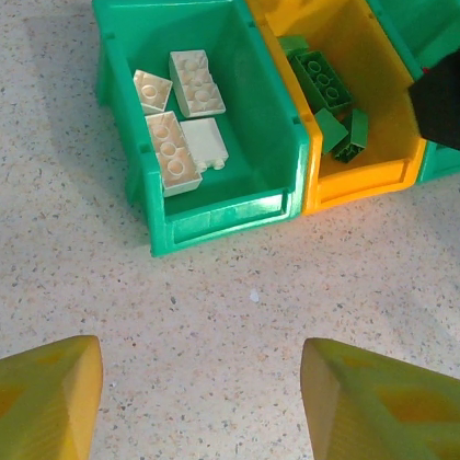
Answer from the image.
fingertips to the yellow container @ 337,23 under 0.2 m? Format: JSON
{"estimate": false}
